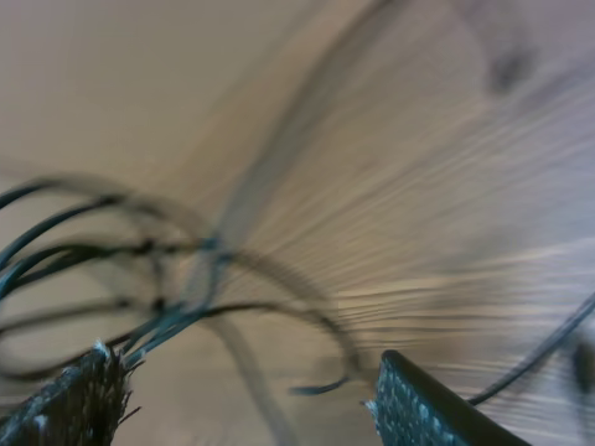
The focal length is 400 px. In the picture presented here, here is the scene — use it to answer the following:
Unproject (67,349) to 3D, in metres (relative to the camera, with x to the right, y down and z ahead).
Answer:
(-0.539, 0.299, 0.890)

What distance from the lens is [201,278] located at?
2.136ft

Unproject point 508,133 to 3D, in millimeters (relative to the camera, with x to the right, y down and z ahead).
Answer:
(156, -67, 315)

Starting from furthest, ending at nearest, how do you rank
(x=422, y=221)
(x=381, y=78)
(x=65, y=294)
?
(x=65, y=294), (x=381, y=78), (x=422, y=221)

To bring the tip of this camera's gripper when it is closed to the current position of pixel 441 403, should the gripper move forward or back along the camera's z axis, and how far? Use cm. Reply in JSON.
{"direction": "back", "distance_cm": 2.4}

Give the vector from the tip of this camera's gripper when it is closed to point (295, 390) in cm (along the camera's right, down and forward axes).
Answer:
(0.7, 14.8, 34.6)

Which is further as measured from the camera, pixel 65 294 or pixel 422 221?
pixel 65 294

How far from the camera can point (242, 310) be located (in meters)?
0.545

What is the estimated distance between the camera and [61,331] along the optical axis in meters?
0.895

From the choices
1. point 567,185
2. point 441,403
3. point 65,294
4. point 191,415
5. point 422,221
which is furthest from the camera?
point 65,294

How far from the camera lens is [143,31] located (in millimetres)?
548

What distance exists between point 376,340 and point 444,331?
6.7 cm

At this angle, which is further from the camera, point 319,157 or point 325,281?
point 319,157

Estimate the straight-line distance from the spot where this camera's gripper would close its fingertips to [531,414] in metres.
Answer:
0.255

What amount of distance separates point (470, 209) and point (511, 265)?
52 mm

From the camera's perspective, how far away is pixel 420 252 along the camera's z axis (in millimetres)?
355

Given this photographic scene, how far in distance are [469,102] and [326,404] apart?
0.306 metres

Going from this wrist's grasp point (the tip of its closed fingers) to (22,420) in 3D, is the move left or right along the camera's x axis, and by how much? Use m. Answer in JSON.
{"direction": "left", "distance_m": 0.031}

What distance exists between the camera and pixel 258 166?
57.6 centimetres

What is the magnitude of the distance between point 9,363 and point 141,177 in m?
0.509

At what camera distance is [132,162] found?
0.895 m

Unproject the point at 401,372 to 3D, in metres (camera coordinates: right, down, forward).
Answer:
(0.021, 0.030, 0.084)

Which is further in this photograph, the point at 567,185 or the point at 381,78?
the point at 381,78

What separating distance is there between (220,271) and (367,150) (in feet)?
0.999

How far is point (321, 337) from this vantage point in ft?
1.392

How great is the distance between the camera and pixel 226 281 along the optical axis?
1.933 feet

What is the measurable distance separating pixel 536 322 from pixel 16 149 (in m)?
0.959
